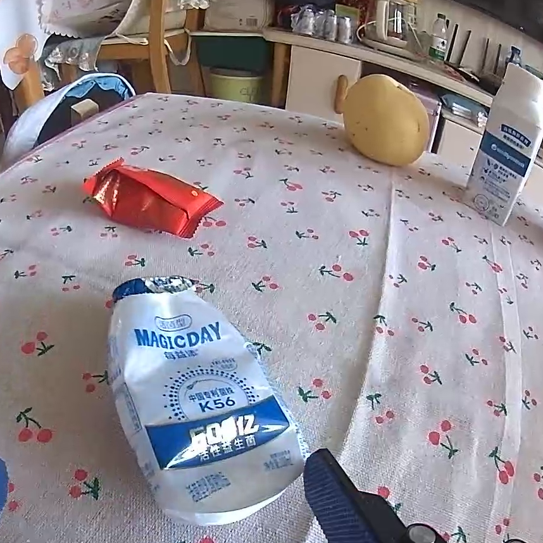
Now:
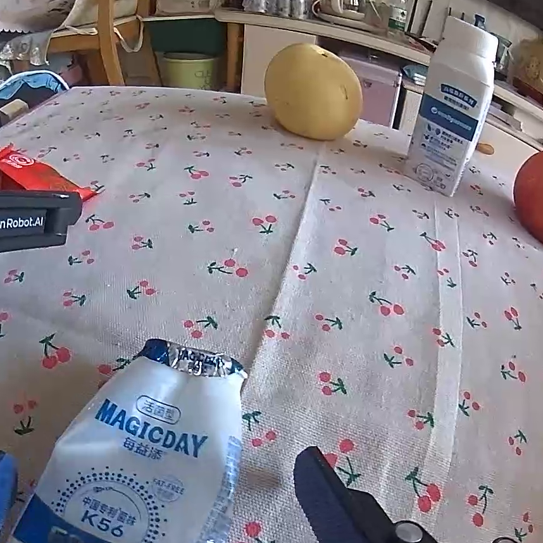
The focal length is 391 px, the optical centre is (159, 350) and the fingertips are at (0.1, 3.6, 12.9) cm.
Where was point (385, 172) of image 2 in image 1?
[448, 199]
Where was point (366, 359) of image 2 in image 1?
[453, 357]
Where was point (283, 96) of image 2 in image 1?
[363, 123]
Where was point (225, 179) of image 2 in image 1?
[318, 193]
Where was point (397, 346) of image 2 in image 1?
[474, 348]
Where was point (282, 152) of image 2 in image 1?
[361, 173]
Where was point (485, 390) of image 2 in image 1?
[540, 390]
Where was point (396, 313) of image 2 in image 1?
[471, 322]
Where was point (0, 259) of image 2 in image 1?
[117, 243]
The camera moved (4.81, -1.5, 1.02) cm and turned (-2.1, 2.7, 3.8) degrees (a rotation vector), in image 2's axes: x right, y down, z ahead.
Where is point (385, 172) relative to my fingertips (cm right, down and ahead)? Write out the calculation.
In image 1: (448, 199)
Lens distortion: too large to triangulate
Depth ≈ 22.8 cm
Right of the camera ≈ 16.5 cm
Down from the camera ≈ -13.0 cm
From the fingertips = (right, down, depth) - fingertips = (16.5, -13.0, 22.8) - (0.1, 3.6, 12.9) = (16.4, -16.6, 9.9) cm
Between the fingers? no
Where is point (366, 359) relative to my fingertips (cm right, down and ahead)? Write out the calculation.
In image 1: (453, 357)
Lens distortion: too large to triangulate
Depth ≈ 14.3 cm
Right of the camera ≈ 8.4 cm
Down from the camera ≈ 0.4 cm
From the fingertips = (right, down, depth) - fingertips = (8.4, 0.4, 14.3) - (0.1, 3.6, 12.9) = (8.3, -3.2, 1.4) cm
Between the fingers? no
